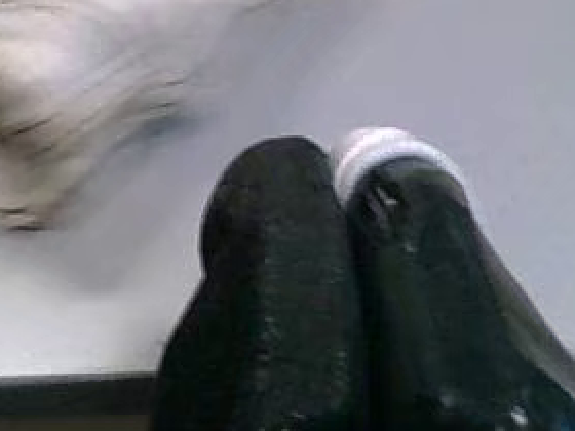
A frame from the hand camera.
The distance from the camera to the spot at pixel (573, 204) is 22.4 cm.
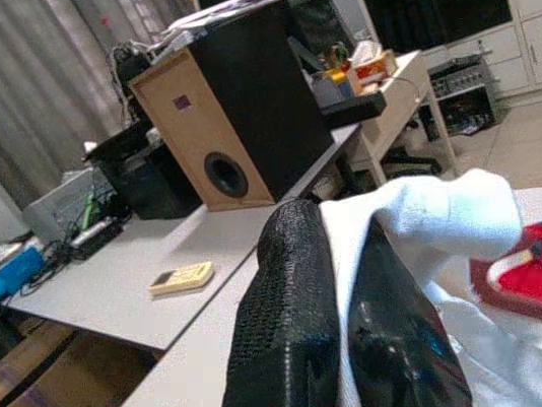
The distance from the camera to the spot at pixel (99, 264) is 102.7 cm.
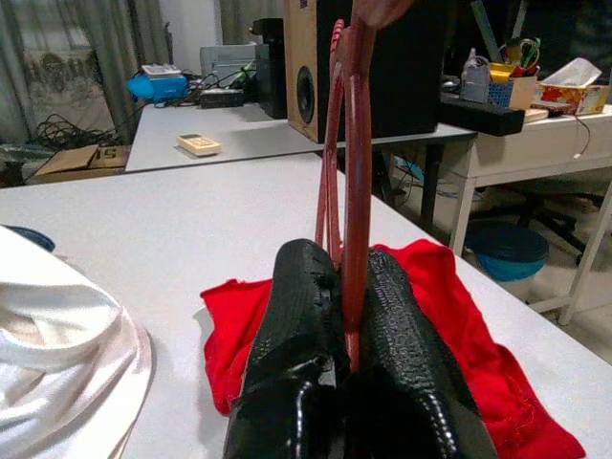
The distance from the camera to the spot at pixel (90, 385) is 21.9 cm.
